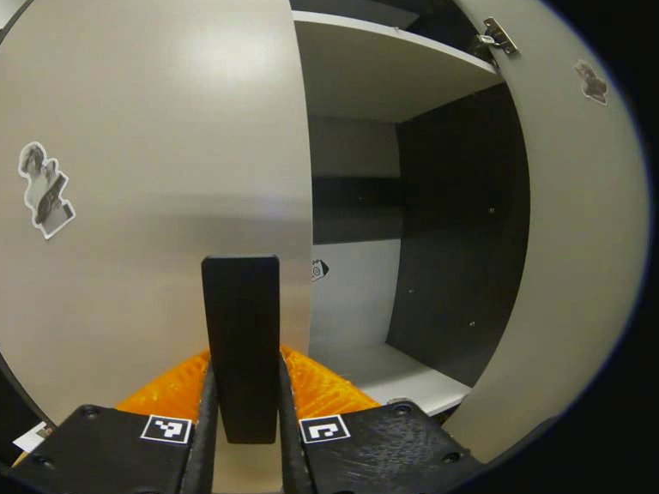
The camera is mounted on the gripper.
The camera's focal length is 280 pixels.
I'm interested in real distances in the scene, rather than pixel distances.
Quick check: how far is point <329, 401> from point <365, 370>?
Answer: 35.6 centimeters
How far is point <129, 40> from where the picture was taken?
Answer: 7.8 centimeters
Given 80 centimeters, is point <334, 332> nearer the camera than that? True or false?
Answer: true
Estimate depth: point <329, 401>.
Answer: 7.6 centimeters
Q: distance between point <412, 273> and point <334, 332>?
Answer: 16.9 centimeters
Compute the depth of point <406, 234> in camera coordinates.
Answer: 44.1 centimeters
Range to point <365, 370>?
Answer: 38.9 centimeters
